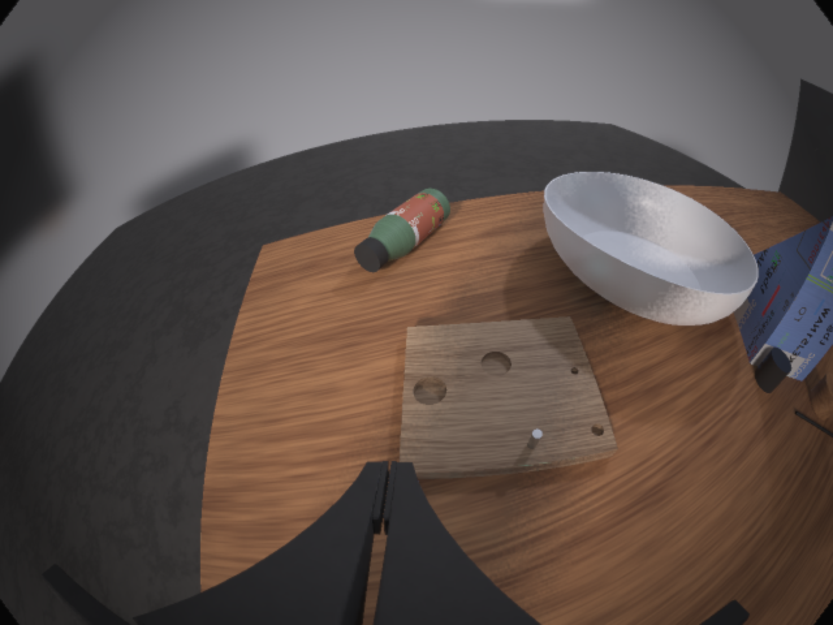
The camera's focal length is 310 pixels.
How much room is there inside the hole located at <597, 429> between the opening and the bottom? 0.004 m.
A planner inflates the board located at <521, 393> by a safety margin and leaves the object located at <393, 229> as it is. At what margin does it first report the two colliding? 0.076 m.
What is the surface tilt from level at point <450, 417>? 0 deg.
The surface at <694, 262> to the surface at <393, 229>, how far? 0.325 m.
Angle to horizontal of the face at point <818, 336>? 90 deg.
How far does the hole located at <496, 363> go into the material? 0.005 m.
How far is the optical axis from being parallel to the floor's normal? 47 deg.
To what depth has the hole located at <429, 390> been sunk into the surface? 0.007 m.
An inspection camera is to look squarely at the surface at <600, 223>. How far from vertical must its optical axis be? 35 deg.
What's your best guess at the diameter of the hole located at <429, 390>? 0.020 m.
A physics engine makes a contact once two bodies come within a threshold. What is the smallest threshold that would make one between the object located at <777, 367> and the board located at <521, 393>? 0.170 m.
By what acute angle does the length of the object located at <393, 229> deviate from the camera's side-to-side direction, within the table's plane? 57 deg.
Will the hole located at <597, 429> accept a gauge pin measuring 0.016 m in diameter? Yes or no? No.
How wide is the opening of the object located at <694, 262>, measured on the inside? 0.216 m.
